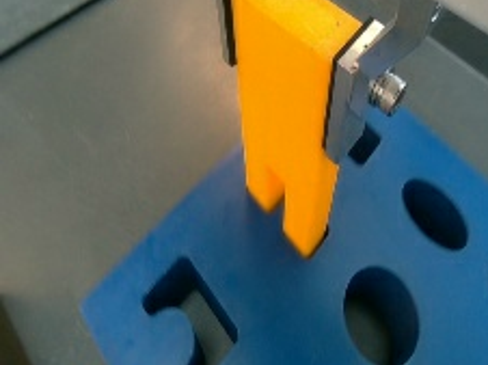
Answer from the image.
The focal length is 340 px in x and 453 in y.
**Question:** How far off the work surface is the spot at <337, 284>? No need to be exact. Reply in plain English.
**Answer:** Its height is 5 cm.

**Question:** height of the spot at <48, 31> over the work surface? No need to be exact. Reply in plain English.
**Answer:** Its height is 0 cm.

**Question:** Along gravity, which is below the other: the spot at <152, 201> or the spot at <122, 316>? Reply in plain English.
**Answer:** The spot at <152, 201> is lower.

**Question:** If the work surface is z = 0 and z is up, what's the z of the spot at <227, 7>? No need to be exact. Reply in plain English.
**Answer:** It's 15 cm up.

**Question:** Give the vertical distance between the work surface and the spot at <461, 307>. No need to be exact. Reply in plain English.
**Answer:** Its height is 5 cm.

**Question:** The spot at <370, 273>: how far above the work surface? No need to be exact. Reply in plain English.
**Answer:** Its height is 4 cm.

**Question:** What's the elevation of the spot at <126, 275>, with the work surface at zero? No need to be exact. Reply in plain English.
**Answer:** Its height is 5 cm.

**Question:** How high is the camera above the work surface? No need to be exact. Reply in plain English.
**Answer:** The camera is at 24 cm.

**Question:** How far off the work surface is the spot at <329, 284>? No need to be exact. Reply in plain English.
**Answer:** Its height is 5 cm.

